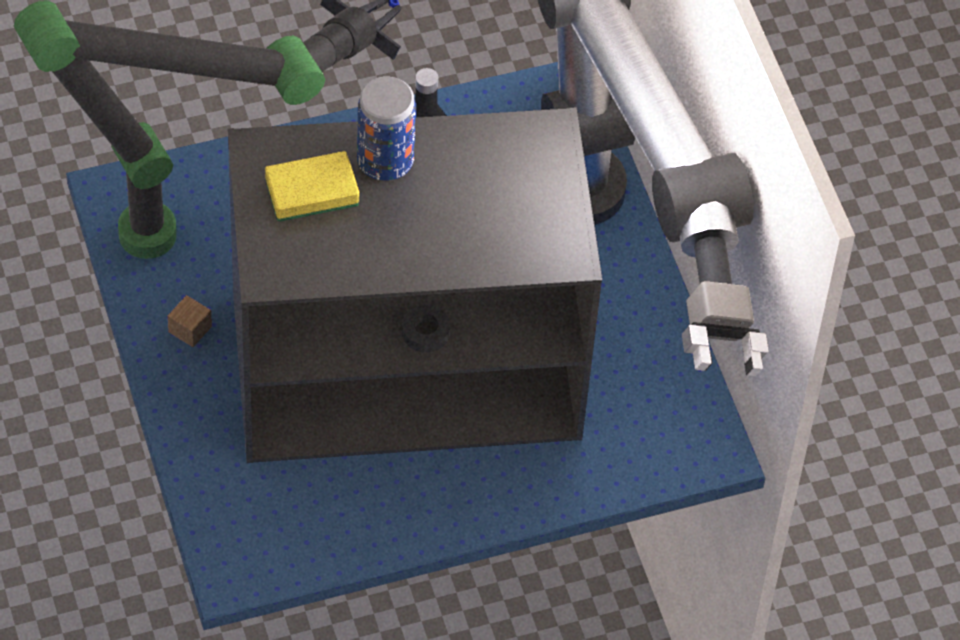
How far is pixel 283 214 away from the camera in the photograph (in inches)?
172.27

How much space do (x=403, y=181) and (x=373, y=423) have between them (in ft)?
1.307

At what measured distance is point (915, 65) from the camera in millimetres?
6173

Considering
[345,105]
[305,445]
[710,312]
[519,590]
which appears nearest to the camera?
[710,312]

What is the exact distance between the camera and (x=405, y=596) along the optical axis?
5.539 meters

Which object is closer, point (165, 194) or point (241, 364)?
point (241, 364)

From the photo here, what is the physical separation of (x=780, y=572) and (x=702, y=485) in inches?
38.61

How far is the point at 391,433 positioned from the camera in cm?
466.2

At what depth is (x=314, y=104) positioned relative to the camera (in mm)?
6073

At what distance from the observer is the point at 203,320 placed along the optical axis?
4714 millimetres

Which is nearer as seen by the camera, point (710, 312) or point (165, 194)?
point (710, 312)

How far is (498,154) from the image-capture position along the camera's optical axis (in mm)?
4459

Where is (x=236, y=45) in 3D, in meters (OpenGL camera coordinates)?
(-0.311, 0.351, -4.450)

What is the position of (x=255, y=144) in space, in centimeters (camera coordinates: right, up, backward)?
(-28.7, 22.5, -445.3)

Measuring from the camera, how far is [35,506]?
5604 mm

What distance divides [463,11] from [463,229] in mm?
1860

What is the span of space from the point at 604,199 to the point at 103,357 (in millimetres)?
1232
